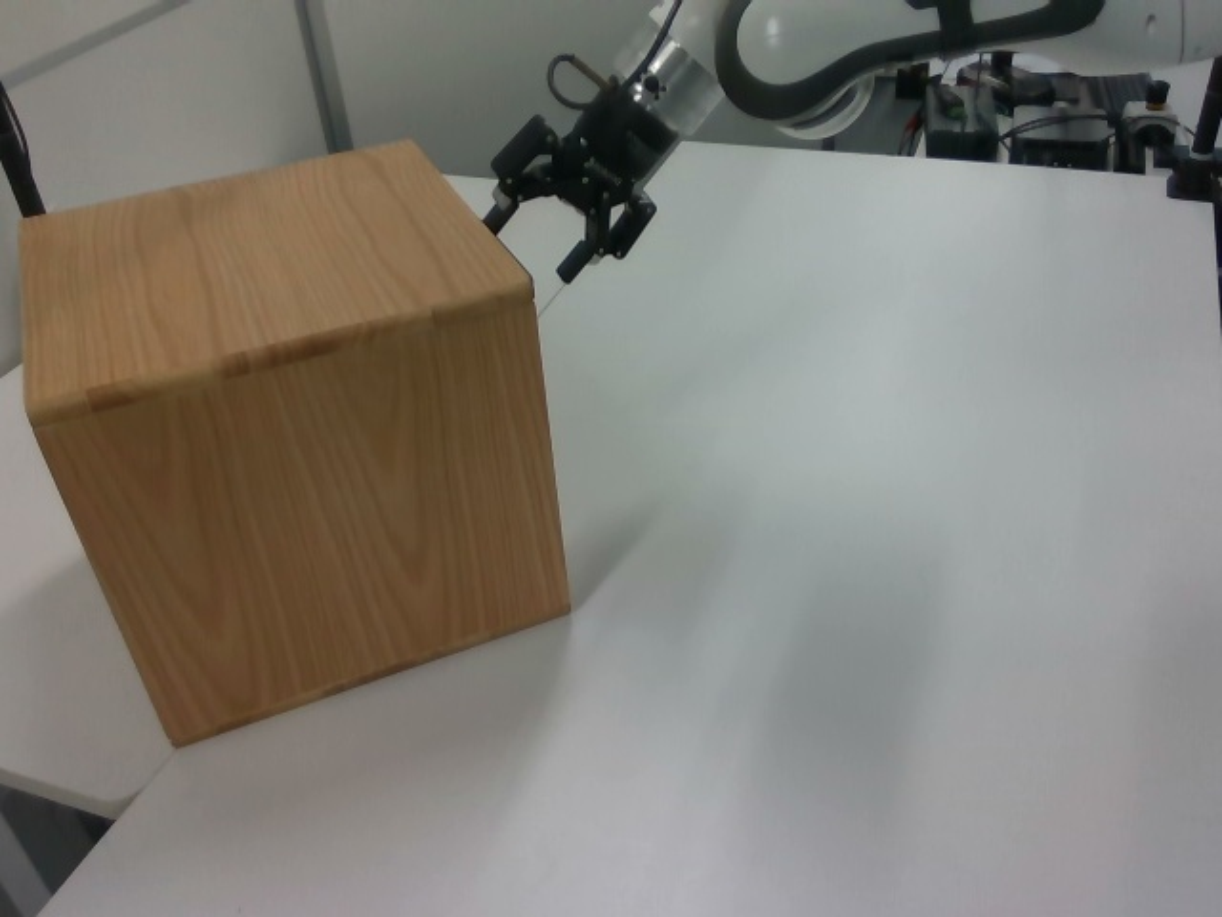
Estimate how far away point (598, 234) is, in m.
1.023
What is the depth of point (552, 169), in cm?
98.2
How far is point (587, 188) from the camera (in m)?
0.988
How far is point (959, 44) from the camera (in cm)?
78.6
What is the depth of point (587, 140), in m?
0.960
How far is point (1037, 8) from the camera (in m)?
0.774
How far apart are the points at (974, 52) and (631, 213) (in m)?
0.333
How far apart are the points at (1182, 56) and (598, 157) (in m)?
0.440
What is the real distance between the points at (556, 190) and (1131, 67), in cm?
44.3
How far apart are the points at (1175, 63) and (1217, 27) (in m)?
0.037
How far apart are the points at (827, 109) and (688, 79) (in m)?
0.127
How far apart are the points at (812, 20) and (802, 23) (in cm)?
0.7
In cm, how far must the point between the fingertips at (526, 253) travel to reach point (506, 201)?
6.2
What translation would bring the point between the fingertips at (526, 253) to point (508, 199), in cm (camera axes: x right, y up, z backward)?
-1.1, 3.6, 5.1
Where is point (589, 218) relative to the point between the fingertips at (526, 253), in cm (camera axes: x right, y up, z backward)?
5.5, 3.2, -0.8
